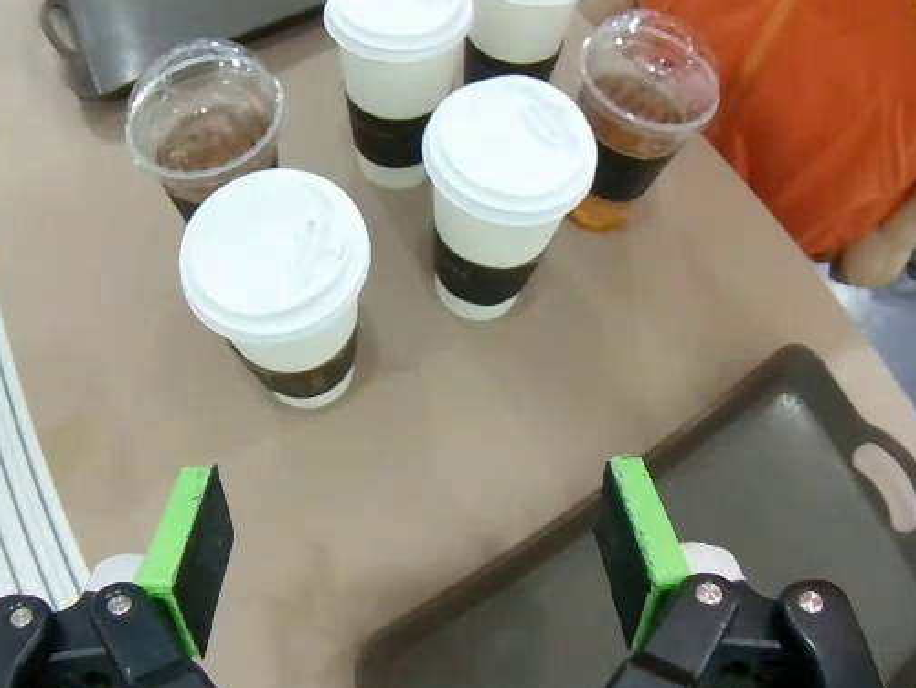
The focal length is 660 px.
the white lid at (509, 147) depth (m):
0.32
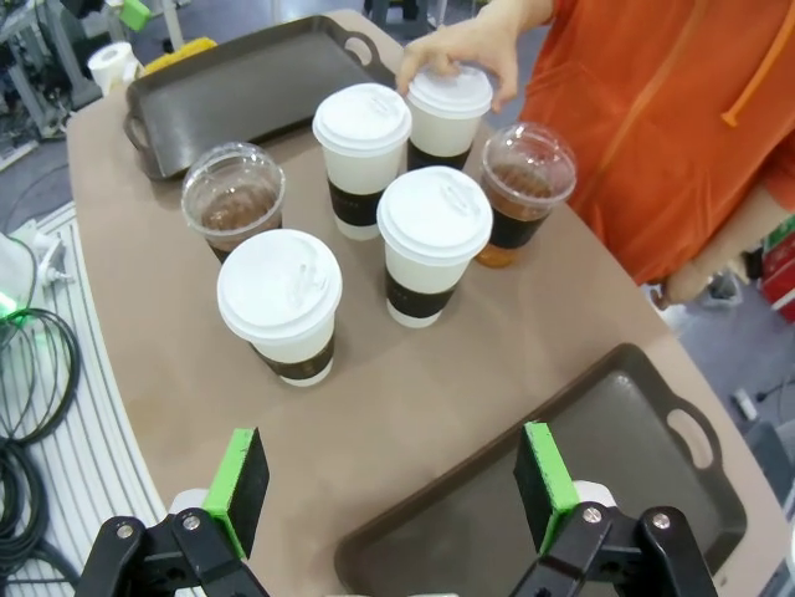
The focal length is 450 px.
the white cup at (363, 123) depth (m):
0.38
